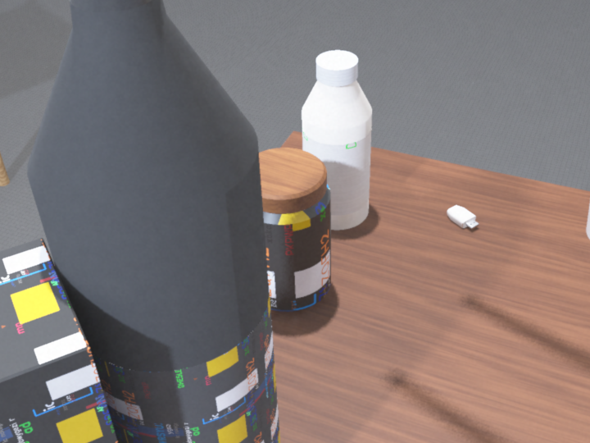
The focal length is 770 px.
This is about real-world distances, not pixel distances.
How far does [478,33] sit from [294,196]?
2.014 meters

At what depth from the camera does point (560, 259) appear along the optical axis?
586 mm

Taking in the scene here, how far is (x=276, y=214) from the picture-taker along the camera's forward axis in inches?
19.50

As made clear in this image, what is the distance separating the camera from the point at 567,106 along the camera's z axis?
1997mm

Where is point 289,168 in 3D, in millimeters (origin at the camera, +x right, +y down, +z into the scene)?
(-4, -35, 508)

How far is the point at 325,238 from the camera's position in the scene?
52.2 centimetres

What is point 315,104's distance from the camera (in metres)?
0.566

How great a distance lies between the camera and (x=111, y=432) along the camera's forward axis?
29.6 centimetres

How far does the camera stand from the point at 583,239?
0.603 meters

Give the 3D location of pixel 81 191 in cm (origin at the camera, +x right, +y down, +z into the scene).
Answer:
(-7.3, -1.0, 26.4)

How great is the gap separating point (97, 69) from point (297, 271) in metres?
0.287

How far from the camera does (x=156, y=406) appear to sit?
0.326 metres

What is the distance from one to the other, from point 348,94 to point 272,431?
266mm

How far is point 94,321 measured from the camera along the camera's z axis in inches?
11.89

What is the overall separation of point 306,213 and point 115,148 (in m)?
0.249

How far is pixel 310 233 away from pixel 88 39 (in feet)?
0.895

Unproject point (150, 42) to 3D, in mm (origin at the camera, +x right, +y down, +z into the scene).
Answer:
(-48, -59, 256)
